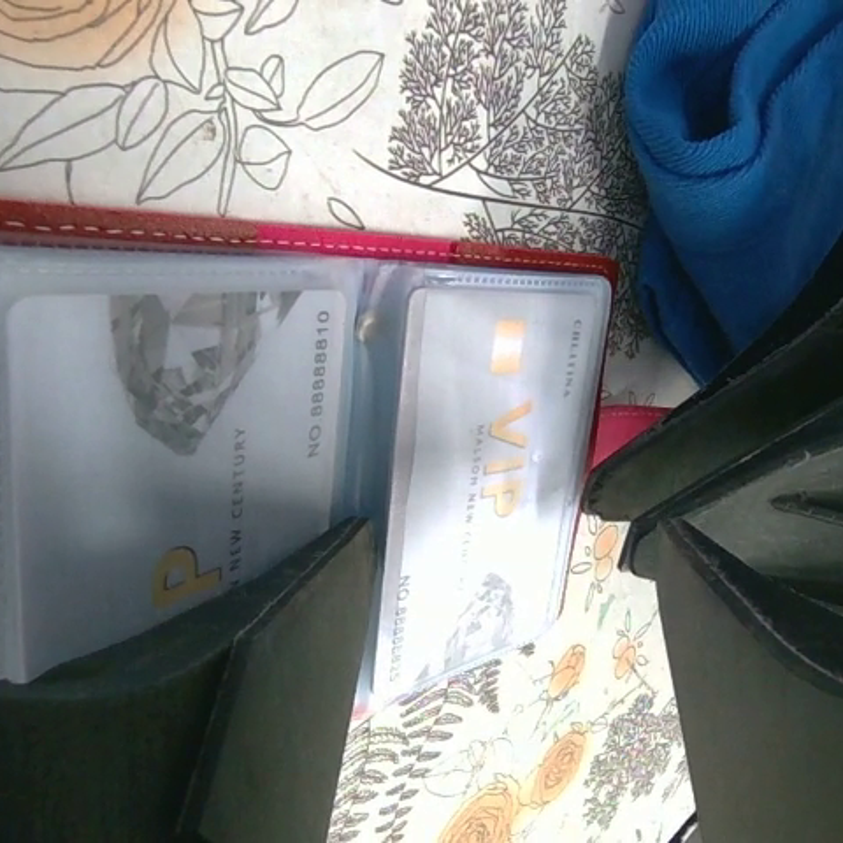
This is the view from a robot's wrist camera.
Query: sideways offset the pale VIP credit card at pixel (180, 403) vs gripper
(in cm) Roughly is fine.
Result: Left 5 cm.
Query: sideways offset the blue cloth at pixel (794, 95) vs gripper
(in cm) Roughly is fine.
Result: Right 7 cm.
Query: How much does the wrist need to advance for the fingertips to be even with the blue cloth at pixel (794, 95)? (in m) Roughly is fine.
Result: 0.10 m.
